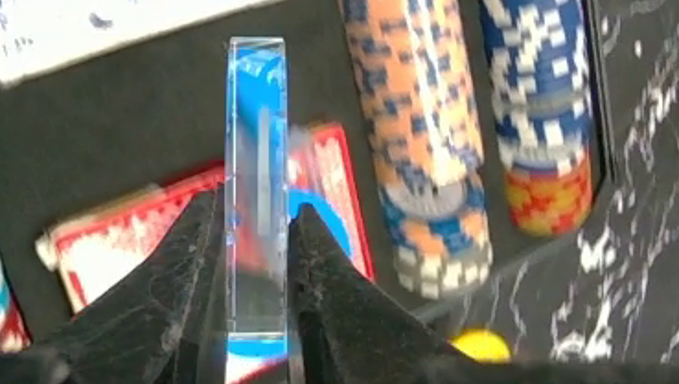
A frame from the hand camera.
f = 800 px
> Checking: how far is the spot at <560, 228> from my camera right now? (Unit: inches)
11.8 inches
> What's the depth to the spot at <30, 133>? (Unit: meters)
0.197 meters
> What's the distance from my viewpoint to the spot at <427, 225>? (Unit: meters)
0.265 meters
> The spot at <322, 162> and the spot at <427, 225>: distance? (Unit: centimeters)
4.8 centimeters
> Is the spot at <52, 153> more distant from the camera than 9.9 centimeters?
yes
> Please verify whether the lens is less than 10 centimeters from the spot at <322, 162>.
no
